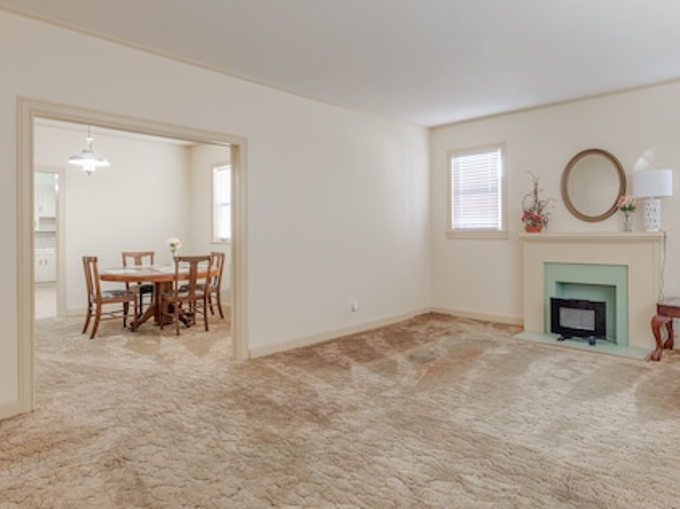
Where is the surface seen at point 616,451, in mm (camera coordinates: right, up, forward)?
(1534, -1091, 2452)

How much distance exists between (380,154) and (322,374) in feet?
10.0

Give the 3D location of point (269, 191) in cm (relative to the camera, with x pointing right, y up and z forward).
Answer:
(-70, 64, 463)

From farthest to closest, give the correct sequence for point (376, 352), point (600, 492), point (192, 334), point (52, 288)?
point (52, 288) → point (192, 334) → point (376, 352) → point (600, 492)

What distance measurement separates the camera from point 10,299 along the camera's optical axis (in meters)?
3.22

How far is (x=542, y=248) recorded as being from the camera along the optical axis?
17.0 ft

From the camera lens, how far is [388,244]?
5948mm

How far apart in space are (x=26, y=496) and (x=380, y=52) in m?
3.65

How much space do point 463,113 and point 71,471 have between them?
17.2 feet

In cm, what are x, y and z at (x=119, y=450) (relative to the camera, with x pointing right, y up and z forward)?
(-122, -110, 270)

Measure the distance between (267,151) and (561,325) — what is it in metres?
3.69

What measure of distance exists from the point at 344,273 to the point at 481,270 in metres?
1.94

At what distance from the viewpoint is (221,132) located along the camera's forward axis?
13.9 ft

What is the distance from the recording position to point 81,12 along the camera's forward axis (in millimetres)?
3144

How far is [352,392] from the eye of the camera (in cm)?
349

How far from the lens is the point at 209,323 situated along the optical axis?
633cm

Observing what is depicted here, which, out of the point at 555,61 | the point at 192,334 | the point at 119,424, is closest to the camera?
the point at 119,424

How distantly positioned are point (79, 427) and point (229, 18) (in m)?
2.87

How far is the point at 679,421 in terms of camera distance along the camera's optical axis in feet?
9.17

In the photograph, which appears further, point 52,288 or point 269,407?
point 52,288

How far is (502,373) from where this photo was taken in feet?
12.7

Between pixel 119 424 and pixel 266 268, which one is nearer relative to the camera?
pixel 119 424
